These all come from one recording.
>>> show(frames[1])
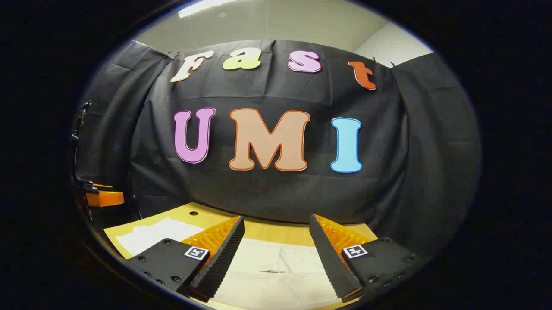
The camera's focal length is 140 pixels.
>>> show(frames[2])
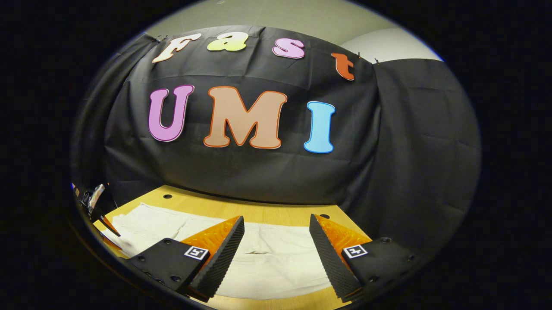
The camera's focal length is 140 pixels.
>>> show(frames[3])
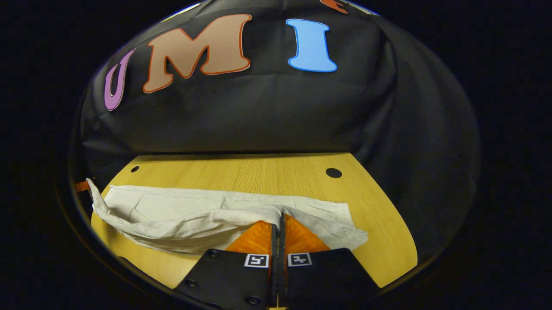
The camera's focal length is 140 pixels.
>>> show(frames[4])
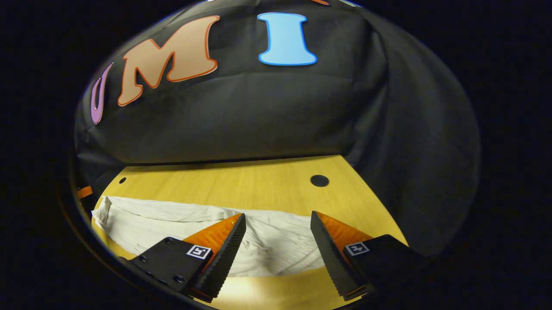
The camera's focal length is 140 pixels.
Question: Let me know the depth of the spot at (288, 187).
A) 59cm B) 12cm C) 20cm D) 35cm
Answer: D) 35cm

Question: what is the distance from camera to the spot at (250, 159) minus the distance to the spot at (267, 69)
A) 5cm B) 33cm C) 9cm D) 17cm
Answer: D) 17cm

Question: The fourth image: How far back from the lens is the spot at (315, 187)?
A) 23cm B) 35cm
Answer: B) 35cm

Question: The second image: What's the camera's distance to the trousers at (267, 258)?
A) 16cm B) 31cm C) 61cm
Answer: B) 31cm

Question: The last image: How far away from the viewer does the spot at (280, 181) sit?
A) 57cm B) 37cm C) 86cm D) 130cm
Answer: B) 37cm

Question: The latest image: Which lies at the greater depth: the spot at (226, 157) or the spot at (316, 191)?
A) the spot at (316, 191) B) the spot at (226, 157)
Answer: B) the spot at (226, 157)

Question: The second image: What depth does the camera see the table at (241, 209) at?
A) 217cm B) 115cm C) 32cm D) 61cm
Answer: D) 61cm

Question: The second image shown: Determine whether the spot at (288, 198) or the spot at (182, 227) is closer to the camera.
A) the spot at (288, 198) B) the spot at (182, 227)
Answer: B) the spot at (182, 227)

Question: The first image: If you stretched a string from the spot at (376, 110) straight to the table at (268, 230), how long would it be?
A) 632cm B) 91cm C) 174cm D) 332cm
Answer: B) 91cm

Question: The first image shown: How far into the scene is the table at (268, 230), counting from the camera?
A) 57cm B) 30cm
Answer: A) 57cm

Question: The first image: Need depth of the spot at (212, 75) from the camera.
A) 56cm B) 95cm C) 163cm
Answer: A) 56cm

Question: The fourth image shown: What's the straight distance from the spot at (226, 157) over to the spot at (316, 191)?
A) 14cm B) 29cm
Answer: B) 29cm

